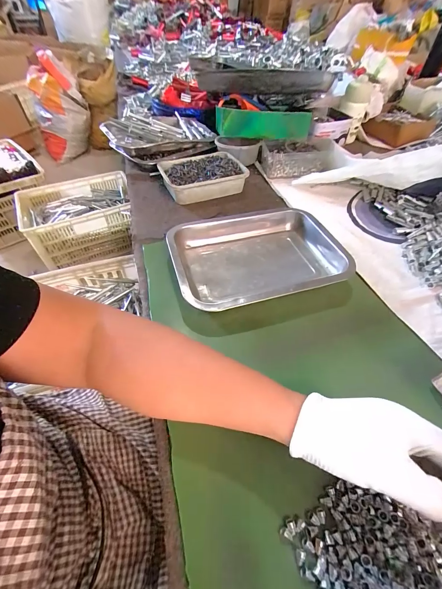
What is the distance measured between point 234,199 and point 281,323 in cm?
34.5

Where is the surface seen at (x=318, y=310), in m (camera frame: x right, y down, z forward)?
(0.138, 0.022, 0.372)

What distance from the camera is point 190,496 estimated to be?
24.0cm

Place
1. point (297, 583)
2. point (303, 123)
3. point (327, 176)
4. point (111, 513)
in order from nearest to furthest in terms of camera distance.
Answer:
1. point (297, 583)
2. point (111, 513)
3. point (327, 176)
4. point (303, 123)

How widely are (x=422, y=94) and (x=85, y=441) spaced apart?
129.9cm

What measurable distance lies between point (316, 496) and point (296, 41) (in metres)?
1.200

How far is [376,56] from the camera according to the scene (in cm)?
90.0

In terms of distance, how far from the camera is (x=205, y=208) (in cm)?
56.8

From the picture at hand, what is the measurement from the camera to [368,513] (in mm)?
226

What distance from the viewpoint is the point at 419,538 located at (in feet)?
0.699

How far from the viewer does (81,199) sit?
1173 millimetres

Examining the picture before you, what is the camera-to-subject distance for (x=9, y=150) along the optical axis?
123.1 cm

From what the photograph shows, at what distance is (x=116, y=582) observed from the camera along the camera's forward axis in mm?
320

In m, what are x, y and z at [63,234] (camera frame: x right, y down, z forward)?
(-0.616, -0.234, 1.027)

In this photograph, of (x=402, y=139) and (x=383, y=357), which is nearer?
(x=383, y=357)

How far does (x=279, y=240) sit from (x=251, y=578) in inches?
16.74

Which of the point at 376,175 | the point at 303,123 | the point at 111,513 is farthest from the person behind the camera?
the point at 303,123

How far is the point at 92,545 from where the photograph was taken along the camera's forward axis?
328 mm

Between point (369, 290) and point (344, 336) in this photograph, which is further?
point (369, 290)

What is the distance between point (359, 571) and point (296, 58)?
1179mm

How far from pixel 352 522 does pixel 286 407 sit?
0.375 ft

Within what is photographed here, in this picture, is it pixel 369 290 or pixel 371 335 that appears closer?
pixel 371 335

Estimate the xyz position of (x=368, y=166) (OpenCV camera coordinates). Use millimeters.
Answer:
(265, -230, 473)
